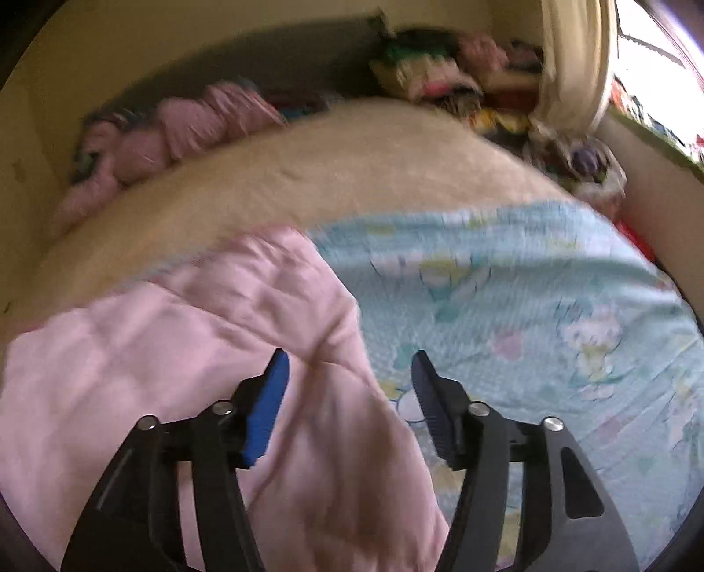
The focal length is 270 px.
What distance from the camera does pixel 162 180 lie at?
69.6 centimetres

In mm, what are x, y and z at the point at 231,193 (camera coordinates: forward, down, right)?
(441, -176, -218)

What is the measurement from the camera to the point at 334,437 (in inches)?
4.00

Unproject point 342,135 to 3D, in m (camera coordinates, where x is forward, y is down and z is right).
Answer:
(0.648, -0.417, -0.023)

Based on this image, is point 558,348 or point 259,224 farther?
point 259,224

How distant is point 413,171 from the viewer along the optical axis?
0.414 metres

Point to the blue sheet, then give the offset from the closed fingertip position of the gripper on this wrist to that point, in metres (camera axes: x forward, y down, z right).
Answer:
(528, 299), offset (0.067, -0.028, 0.151)

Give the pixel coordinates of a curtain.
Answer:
(572, 66)

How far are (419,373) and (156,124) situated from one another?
4.046 ft

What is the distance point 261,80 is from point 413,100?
0.859 m

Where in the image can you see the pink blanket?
[176, 352]

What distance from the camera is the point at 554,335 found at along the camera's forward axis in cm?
16.9

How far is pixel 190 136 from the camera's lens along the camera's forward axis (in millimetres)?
762

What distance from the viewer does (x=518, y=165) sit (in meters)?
0.420

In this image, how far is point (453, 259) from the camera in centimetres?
22.8

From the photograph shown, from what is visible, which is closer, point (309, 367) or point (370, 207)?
point (309, 367)

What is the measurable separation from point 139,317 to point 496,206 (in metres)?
0.391

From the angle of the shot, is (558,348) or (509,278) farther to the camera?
(509,278)

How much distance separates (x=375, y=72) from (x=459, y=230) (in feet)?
4.933

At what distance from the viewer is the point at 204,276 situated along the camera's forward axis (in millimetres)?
167
